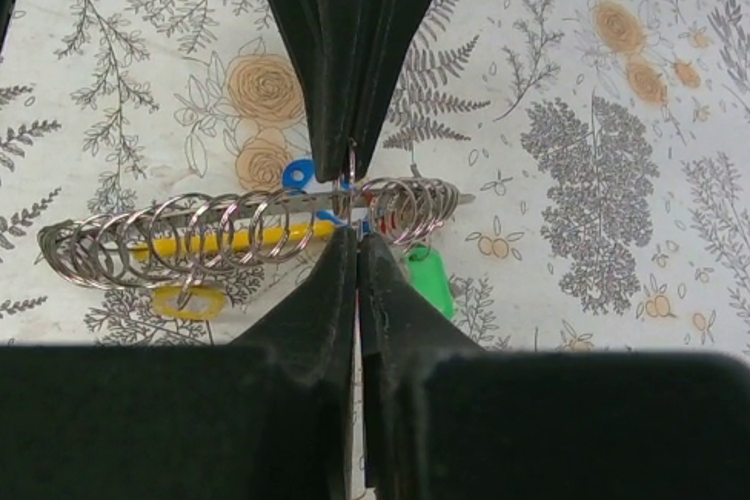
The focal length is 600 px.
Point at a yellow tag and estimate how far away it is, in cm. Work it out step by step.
Location: (205, 305)
Edges: (152, 303), (223, 303)
Size in the image = 223 - 152 = 71 px
True size: about 2.6 cm
Depth = focal length * true size / size in the image = 600 * 2.6 / 71 = 22.0 cm
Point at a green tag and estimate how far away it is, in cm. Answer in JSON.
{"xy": [426, 270], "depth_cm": 24.1}
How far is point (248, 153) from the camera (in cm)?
26.6
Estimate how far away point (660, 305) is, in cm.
30.7
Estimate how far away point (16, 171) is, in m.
0.23
